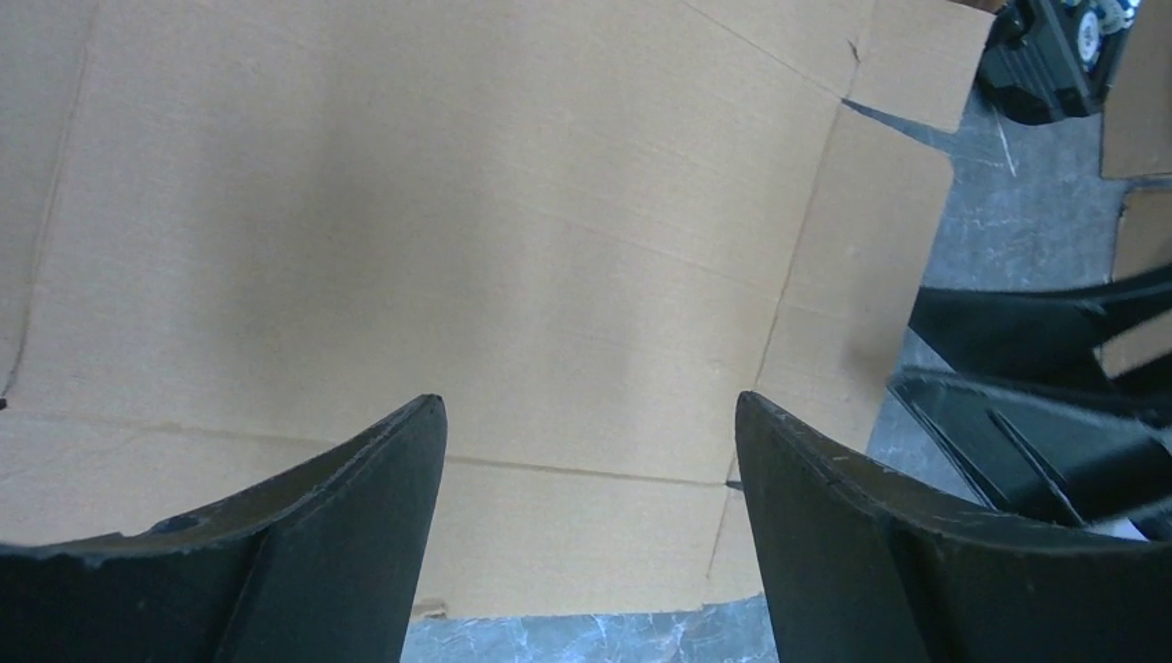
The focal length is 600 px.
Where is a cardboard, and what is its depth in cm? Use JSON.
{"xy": [554, 213], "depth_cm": 21.5}
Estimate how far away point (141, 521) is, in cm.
16.9
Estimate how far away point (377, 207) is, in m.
0.19
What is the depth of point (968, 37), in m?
0.28
